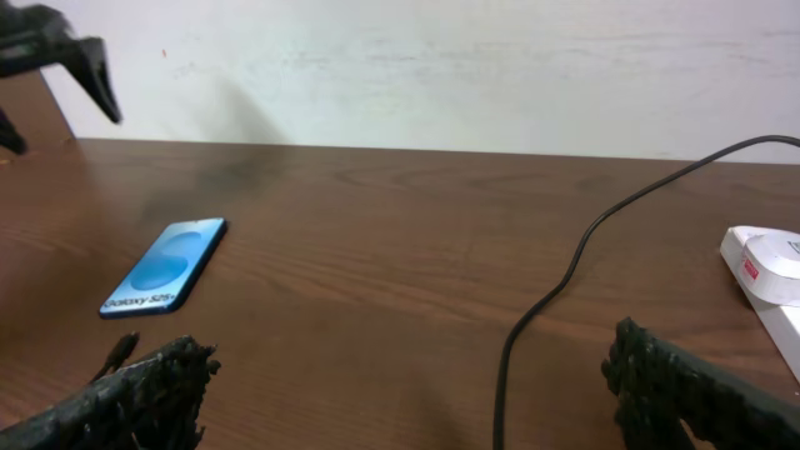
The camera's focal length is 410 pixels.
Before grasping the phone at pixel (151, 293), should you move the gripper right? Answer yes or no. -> no
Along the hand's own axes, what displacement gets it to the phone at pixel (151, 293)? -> left 0.233 m, down 0.147 m, forward 0.246 m
